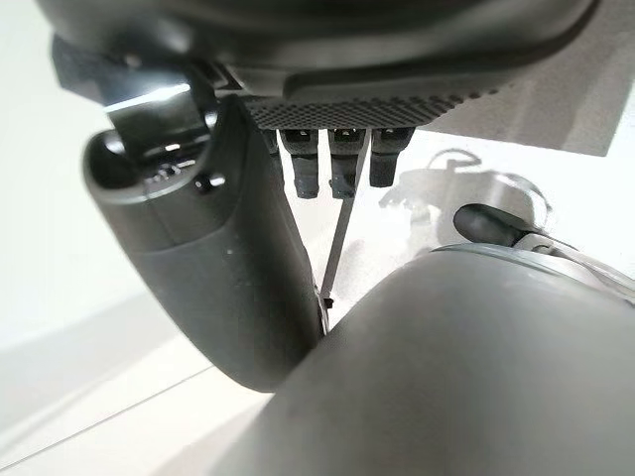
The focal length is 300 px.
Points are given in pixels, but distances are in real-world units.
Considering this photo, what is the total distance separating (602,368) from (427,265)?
0.061 m

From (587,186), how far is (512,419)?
598 mm

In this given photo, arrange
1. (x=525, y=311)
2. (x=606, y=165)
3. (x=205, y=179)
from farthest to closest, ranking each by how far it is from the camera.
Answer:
1. (x=606, y=165)
2. (x=525, y=311)
3. (x=205, y=179)

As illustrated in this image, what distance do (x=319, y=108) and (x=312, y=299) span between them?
5.0cm

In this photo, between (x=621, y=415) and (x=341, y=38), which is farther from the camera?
(x=621, y=415)

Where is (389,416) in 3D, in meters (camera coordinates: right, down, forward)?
(0.015, 0.036, 0.064)

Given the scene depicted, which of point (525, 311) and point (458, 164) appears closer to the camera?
point (525, 311)

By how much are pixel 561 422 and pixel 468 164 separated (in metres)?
0.585

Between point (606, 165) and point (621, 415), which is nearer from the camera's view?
point (621, 415)

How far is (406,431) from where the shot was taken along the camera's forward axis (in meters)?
0.061

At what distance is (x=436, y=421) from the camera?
0.207 ft

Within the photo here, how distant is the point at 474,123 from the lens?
21.72 inches

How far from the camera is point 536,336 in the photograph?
0.097 metres

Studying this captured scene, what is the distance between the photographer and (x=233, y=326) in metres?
0.066

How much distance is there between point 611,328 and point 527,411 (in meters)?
0.080

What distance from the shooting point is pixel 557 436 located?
0.066 meters

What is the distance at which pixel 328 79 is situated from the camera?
0.061 meters

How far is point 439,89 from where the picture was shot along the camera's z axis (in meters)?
0.066

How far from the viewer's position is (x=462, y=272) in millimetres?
116

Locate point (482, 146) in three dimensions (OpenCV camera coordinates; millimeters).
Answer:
(306, -187, 556)

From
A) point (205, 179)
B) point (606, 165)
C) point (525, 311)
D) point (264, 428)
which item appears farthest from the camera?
point (606, 165)

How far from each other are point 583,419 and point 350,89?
0.096 meters

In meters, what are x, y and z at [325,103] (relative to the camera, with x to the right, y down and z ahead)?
(0.002, -0.035, 0.074)
